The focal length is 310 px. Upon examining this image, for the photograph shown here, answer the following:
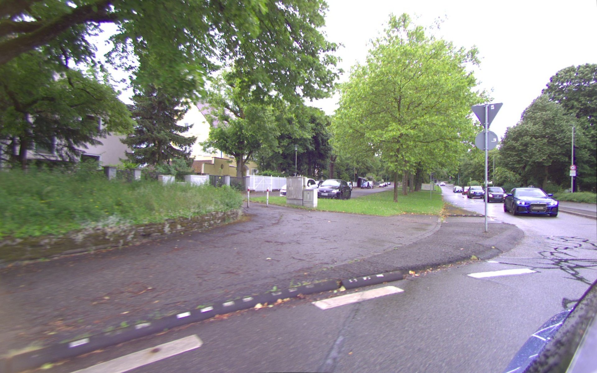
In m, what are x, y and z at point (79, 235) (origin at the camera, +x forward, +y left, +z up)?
(5.47, 3.82, -0.90)

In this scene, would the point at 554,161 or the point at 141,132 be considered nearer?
the point at 141,132

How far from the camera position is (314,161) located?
186ft

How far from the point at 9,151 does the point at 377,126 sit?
788 inches

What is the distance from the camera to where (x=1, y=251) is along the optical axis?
4613mm

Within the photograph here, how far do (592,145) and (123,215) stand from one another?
54.6 metres

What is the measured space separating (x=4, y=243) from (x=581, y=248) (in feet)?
38.2

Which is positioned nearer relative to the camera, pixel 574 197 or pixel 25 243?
pixel 25 243

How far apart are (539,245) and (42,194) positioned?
11.1 m

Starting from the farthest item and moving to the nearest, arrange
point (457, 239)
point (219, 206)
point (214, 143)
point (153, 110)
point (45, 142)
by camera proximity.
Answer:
point (214, 143), point (153, 110), point (45, 142), point (219, 206), point (457, 239)

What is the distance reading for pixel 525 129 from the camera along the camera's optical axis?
139 feet

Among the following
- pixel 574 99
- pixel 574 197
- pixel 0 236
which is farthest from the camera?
pixel 574 99

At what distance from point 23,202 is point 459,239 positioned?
30.0 feet

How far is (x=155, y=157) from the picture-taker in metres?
21.8

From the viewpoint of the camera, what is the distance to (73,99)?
12.6m

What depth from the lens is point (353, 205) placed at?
1617 centimetres

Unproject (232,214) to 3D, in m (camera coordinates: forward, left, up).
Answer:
(9.68, 1.93, -0.96)

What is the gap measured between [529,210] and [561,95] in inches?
1693

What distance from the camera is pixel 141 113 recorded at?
21.0 metres

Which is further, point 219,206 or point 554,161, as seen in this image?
point 554,161

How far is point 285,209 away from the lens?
14.0 metres

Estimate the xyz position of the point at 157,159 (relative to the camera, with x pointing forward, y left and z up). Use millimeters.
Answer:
(22343, 9950, 1602)

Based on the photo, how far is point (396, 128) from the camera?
18179 millimetres
